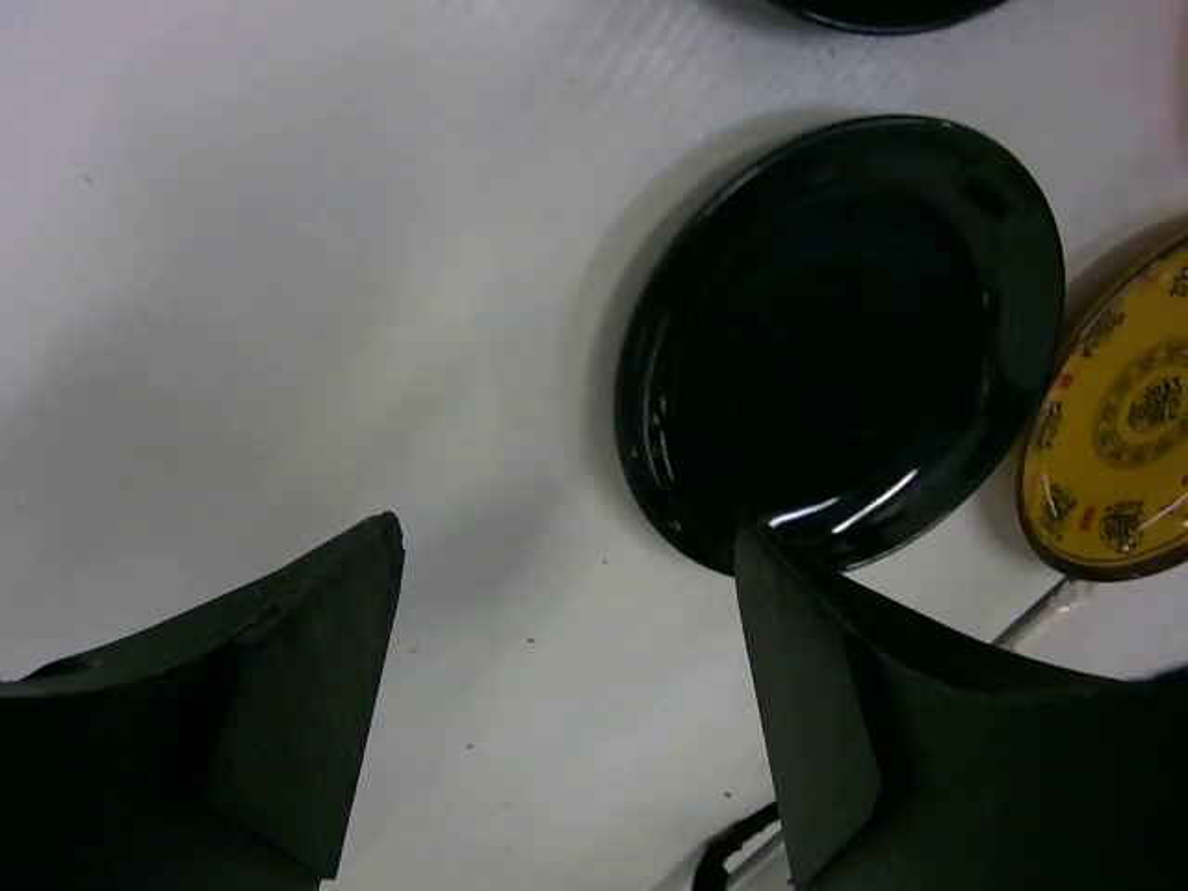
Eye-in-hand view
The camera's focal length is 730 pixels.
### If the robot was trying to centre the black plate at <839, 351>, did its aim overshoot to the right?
no

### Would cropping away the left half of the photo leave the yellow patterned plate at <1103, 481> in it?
yes

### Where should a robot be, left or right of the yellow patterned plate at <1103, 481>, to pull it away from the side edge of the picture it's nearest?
left

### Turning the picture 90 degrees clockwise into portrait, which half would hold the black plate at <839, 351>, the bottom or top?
bottom

